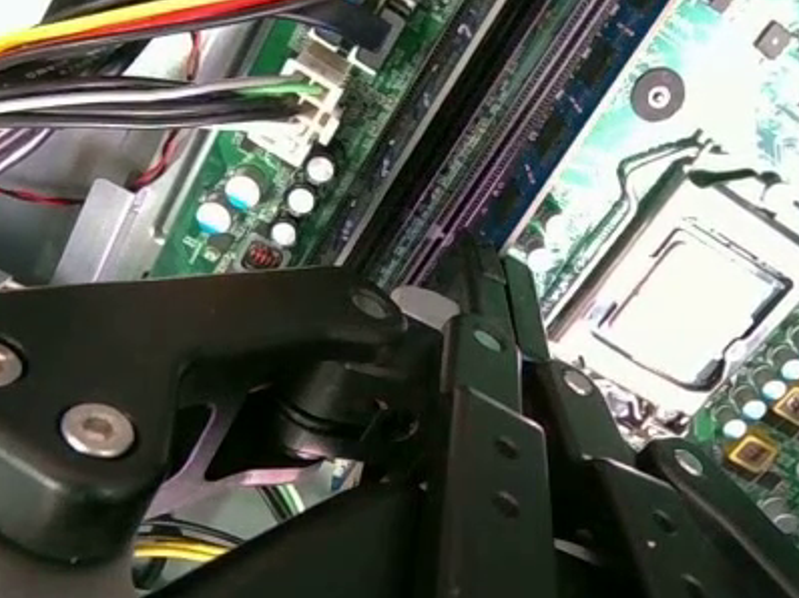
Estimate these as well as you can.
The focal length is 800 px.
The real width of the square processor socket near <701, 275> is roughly 2.2 inches.
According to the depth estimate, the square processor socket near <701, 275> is 7.6 inches from the camera.
